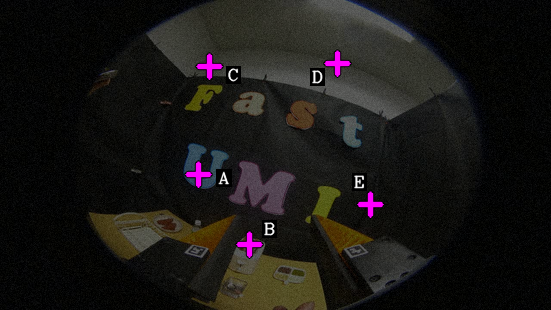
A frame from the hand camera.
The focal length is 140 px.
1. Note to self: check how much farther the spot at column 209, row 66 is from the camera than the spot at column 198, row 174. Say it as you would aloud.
Twenty-five centimetres
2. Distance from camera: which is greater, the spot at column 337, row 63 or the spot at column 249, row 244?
The spot at column 337, row 63
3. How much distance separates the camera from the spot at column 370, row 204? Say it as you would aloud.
Seventy-eight centimetres
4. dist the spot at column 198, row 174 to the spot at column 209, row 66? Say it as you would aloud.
One hundred thirty-five centimetres
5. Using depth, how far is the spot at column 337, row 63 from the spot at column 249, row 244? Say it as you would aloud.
One hundred eighty-seven centimetres
